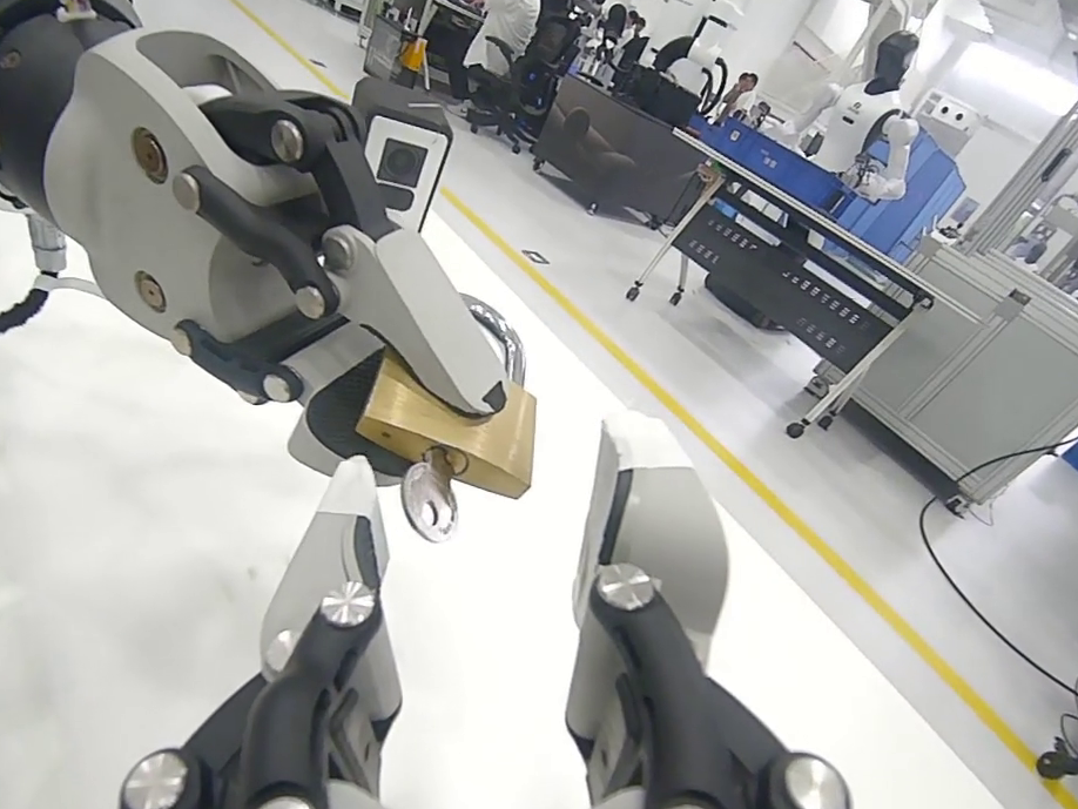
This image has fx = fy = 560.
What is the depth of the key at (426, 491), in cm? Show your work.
True span ≈ 1.9 cm
Edge pixels: (421, 461), (436, 543)
Span in the image = sqrt((436 - 421)^2 + (543 - 461)^2) = 83 px
Distance from the camera = focal length * true span / span in the image = 560 * 1.9 / 83 = 12.8 cm
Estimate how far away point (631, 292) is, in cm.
293.8
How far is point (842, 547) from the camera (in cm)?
192.9
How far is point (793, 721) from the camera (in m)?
0.323
